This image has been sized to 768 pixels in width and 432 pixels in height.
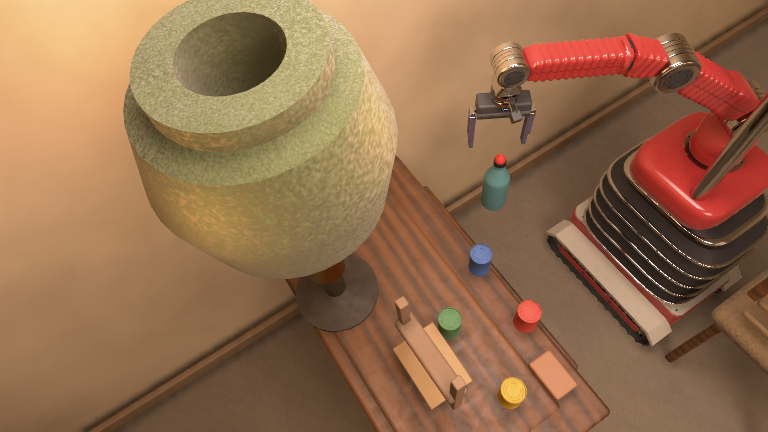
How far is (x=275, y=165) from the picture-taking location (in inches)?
27.56

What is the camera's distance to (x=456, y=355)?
1417 mm

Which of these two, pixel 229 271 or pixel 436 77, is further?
pixel 229 271

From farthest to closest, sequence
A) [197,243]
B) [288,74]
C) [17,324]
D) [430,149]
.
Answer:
[430,149] → [17,324] → [197,243] → [288,74]

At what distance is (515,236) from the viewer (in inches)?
97.27

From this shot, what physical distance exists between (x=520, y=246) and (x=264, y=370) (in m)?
1.263

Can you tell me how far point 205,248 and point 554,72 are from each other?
832 mm

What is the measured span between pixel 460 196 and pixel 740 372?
1.340 metres

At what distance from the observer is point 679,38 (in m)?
1.226

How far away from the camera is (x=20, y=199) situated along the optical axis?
1195 mm

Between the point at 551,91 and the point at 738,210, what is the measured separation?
3.020 ft

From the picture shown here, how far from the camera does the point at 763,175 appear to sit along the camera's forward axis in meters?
1.584

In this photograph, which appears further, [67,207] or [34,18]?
[67,207]

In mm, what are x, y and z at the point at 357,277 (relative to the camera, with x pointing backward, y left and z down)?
(-1531, 76, 177)

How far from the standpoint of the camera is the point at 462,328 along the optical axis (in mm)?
1451

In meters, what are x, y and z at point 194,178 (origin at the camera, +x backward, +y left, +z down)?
(-0.704, 0.251, -0.050)

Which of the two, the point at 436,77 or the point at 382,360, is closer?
the point at 382,360

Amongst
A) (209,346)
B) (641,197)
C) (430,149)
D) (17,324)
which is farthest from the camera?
(209,346)

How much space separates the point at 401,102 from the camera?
1.728 m

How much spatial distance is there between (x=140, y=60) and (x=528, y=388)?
115.1 cm

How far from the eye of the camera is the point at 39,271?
1.386 meters

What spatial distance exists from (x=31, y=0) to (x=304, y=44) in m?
0.551

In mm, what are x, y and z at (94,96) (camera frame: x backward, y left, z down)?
(-1112, 606, -250)
